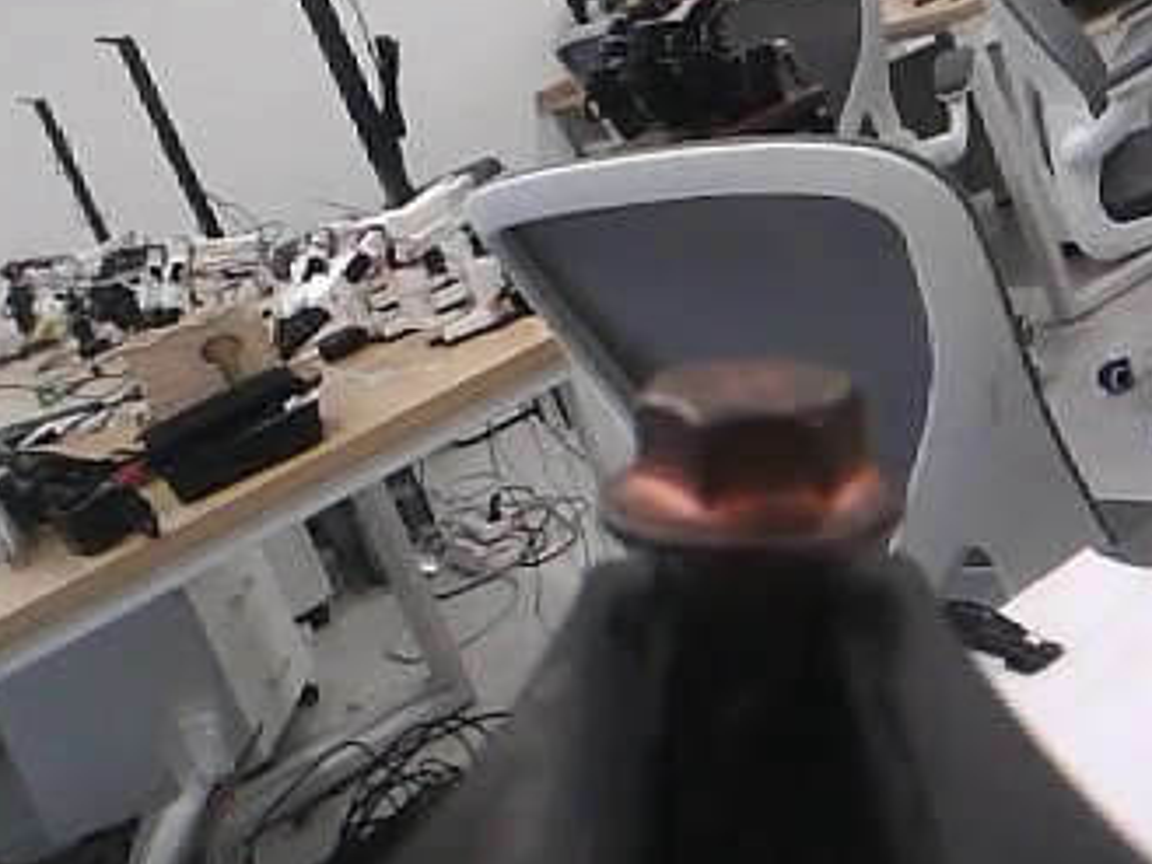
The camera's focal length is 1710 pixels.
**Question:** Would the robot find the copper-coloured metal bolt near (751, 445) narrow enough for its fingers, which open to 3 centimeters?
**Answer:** Yes

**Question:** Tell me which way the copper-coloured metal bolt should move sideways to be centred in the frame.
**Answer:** Left

